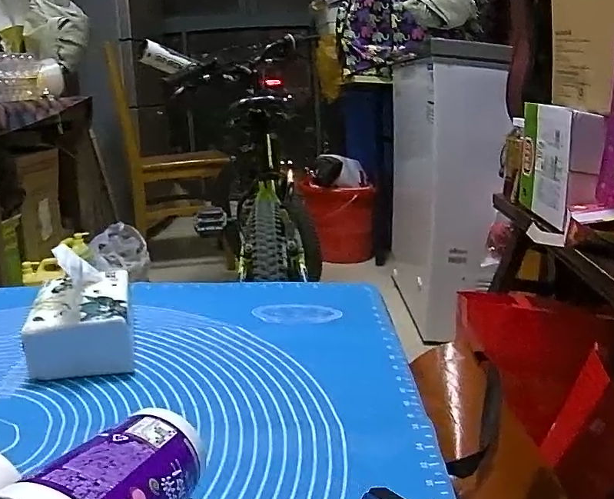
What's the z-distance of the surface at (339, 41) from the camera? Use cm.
215 centimetres

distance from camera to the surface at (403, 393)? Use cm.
44 centimetres

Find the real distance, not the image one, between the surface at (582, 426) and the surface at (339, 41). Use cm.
178 centimetres

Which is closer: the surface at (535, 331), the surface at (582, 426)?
the surface at (582, 426)

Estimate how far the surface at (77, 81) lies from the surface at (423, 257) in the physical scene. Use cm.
147 centimetres

